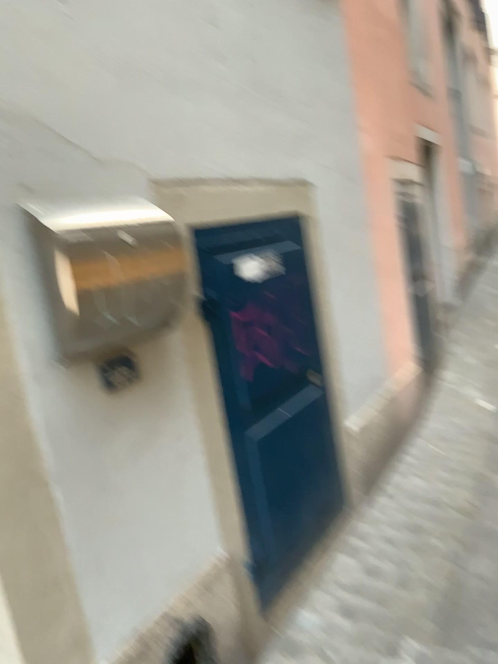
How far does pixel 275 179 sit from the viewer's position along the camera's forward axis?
6.54ft

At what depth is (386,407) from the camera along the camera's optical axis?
9.10ft

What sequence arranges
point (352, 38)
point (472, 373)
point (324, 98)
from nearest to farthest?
1. point (324, 98)
2. point (352, 38)
3. point (472, 373)

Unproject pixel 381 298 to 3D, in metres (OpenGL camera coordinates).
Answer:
(0.66, 0.16, -2.80)

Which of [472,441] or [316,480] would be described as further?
[472,441]

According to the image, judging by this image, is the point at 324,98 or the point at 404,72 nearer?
the point at 324,98

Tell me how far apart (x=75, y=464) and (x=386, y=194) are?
2275mm

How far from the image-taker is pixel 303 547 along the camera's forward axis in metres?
2.02

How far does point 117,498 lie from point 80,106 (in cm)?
91

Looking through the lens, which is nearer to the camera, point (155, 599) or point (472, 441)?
point (155, 599)

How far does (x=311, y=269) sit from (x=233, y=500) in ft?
3.10

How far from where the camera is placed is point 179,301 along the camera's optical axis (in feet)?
4.81

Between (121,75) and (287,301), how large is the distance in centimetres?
93

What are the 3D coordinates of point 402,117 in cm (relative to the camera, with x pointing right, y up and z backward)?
(91, 128, -334)

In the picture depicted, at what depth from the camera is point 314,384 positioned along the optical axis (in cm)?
215

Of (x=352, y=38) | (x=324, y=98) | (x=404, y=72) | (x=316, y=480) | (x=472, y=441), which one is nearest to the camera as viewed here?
(x=316, y=480)

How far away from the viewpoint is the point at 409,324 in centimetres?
318

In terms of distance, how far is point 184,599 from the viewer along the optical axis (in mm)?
1474

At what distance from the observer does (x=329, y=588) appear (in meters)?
2.06

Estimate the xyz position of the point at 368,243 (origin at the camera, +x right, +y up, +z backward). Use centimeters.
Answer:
(57, 42, -270)

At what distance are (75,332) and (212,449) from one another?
0.62 meters

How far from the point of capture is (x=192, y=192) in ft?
5.28

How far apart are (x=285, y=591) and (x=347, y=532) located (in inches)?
19.4
